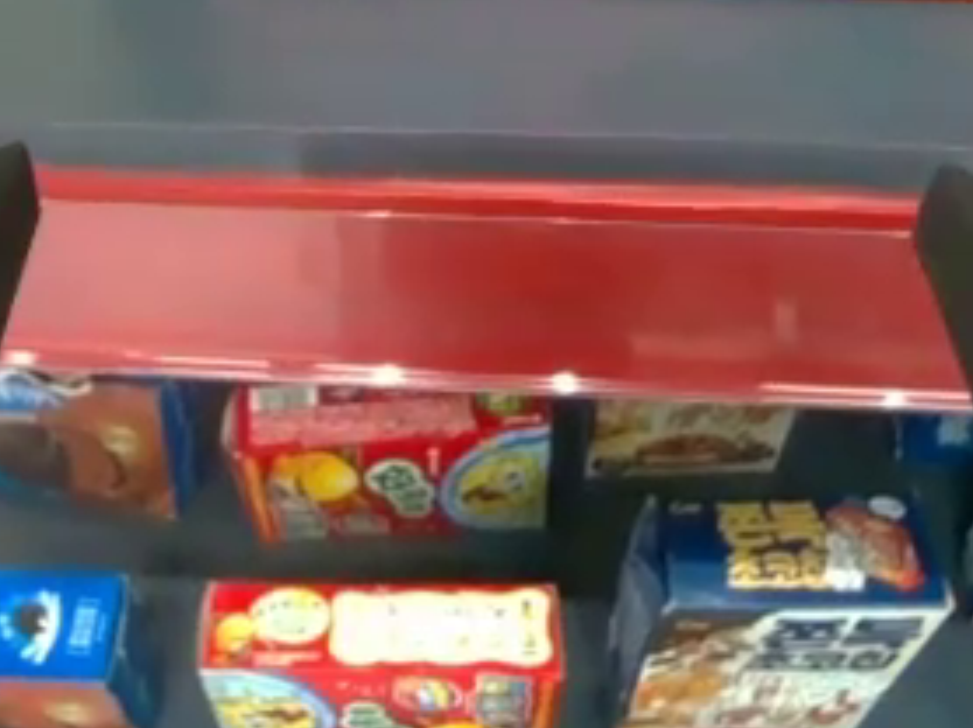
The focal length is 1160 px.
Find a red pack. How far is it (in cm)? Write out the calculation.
Position in the image: (341, 666)
Endpoints: (201, 665), (561, 665)
Apparent size = 561 − 201 = 360 px
True size ≈ 14.7 cm
Distance from the camera = focal length × true size ÷ apparent size = 1160 × 14.7 ÷ 360 = 47.4 cm
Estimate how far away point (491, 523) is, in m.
0.572
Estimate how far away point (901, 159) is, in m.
0.213
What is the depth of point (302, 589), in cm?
48.8
